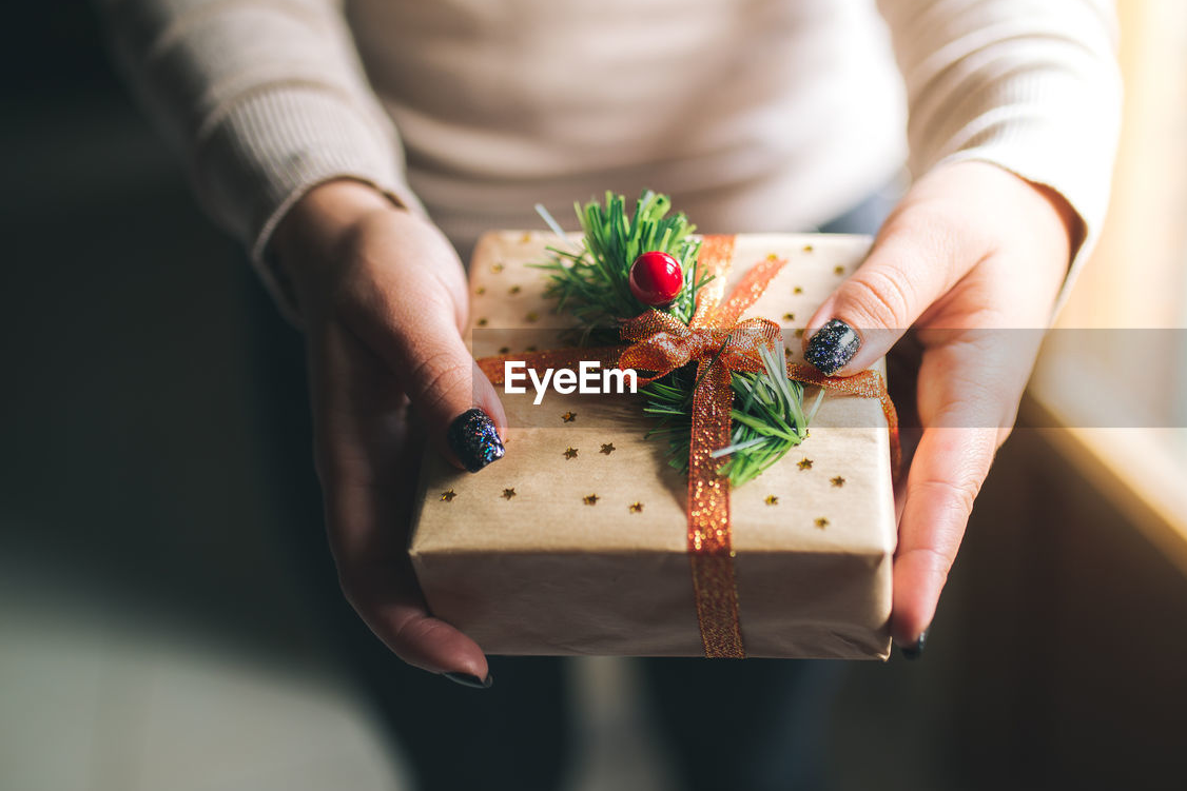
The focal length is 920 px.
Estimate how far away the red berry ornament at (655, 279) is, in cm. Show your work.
Edge pixels: (656, 250), (655, 307)
Real span ≈ 2.8 cm
Span in pixels = √((656 − 655)² + (307 − 250)²) = 57 px
Distance = focal length × real span / span in pixels = 920 × 2.8 / 57 = 45.2 cm
